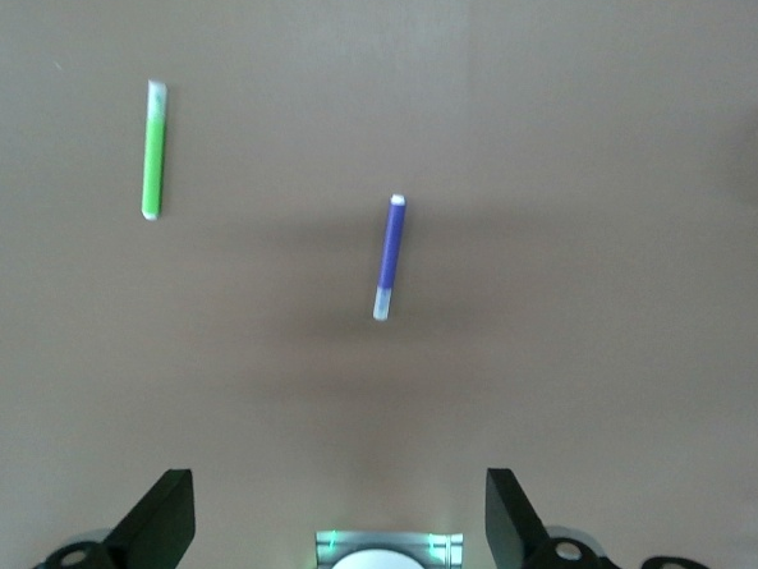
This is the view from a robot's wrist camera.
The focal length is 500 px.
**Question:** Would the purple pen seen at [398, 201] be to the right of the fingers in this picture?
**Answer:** yes

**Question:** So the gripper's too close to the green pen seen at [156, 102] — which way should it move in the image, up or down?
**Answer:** down

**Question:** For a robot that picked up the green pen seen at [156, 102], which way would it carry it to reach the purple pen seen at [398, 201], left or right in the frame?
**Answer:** right

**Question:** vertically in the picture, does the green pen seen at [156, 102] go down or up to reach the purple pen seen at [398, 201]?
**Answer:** down

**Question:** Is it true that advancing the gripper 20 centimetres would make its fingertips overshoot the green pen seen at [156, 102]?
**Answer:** no

